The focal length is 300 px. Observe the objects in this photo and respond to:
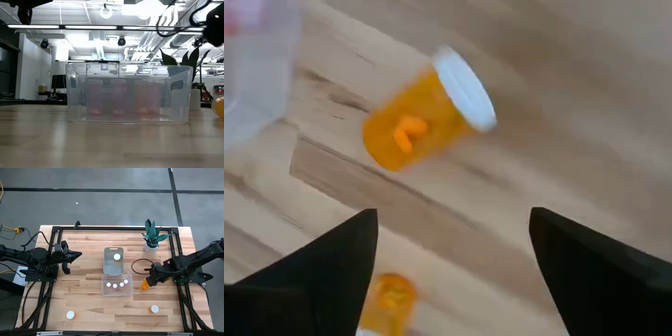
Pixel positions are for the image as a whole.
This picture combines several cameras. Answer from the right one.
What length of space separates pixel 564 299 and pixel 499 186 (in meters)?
0.122

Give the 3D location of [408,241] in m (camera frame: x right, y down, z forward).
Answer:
(-0.032, 0.059, 0.240)

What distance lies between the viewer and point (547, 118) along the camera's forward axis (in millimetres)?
183

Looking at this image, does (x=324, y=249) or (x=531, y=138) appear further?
(x=531, y=138)

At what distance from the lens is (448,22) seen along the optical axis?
17.5 centimetres

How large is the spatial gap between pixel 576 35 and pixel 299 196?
0.755 ft

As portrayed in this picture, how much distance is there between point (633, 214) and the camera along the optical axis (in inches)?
7.64

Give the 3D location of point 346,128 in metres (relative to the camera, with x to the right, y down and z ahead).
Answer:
(-0.073, -0.029, 0.214)

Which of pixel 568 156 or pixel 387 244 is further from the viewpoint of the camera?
pixel 387 244

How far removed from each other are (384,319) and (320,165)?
14.6cm

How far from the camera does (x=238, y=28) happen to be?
20.3 cm

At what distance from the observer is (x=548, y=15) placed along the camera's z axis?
0.164 metres

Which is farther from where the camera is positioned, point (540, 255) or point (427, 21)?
point (427, 21)

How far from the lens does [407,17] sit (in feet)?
0.584

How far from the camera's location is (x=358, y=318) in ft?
0.282

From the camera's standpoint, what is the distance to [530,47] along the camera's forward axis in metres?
0.171

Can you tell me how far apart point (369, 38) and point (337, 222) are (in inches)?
5.84
